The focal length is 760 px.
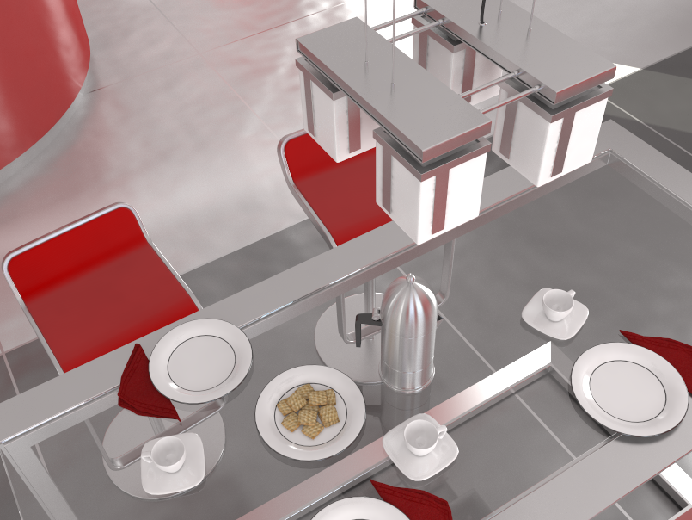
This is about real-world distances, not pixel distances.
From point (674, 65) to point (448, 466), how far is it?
3319 mm

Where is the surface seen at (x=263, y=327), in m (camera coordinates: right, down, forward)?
(-0.18, 0.15, 1.63)

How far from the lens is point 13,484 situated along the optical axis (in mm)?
1397

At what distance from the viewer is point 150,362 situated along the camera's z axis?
1562mm

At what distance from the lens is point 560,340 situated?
5.21ft

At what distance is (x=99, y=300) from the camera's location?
2.04m

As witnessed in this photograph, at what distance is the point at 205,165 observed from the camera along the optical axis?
3.59 metres

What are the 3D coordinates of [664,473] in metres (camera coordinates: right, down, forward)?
(0.99, 0.66, 2.41)

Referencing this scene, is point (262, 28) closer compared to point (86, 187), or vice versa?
point (86, 187)

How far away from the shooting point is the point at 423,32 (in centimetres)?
114

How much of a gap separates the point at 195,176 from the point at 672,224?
2285mm

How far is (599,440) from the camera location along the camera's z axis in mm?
1431

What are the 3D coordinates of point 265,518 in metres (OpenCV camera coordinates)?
(-0.14, 0.46, 1.34)

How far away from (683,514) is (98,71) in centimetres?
351

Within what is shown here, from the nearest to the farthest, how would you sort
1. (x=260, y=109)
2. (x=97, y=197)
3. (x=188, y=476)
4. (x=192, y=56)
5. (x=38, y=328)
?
1. (x=188, y=476)
2. (x=38, y=328)
3. (x=97, y=197)
4. (x=260, y=109)
5. (x=192, y=56)

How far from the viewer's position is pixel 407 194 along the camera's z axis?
0.95 metres

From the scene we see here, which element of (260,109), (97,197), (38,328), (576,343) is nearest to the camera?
(576,343)

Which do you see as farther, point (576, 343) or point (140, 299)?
point (140, 299)

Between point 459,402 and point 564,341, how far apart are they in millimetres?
270

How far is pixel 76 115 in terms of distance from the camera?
3899mm

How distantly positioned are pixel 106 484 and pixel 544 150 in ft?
3.20

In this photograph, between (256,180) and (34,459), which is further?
(256,180)

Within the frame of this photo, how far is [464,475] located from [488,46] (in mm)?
766
